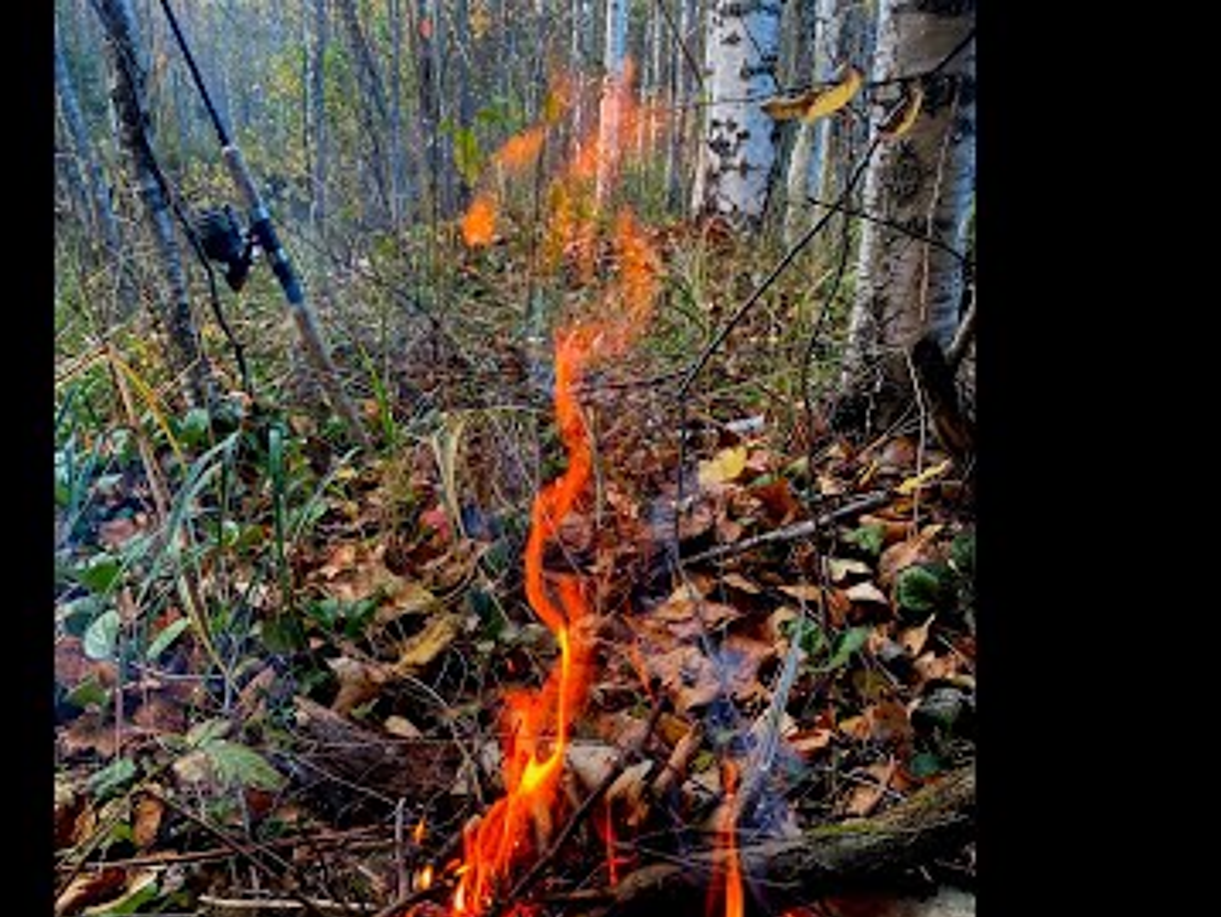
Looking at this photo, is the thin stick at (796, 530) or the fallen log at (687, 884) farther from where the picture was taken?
I think the thin stick.
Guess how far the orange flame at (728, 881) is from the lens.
86.7 cm or so.
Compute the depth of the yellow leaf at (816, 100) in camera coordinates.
Roughly 92.6 cm.
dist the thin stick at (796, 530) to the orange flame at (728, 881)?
Just about 78.3 cm.
